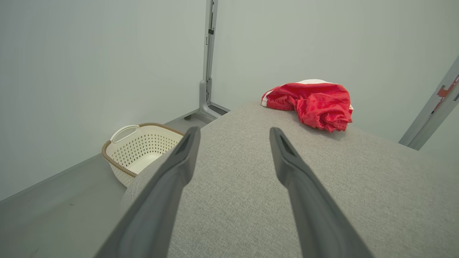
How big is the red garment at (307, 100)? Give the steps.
Actual size ≈ 20.0 cm
Edge pixels: (270, 90), (351, 113)
Size in the image = √((351 − 270)² + (113 − 90)²) = 84 px
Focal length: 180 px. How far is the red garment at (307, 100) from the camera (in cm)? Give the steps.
Distance = focal length × actual size / size in the image = 180 × 20.0 / 84 = 42.9 cm
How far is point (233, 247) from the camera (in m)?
0.202
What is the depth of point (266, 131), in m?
0.389
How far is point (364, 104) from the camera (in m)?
0.689
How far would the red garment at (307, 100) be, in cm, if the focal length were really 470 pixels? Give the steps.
Distance = focal length × actual size / size in the image = 470 × 20.0 / 84 = 111.9 cm
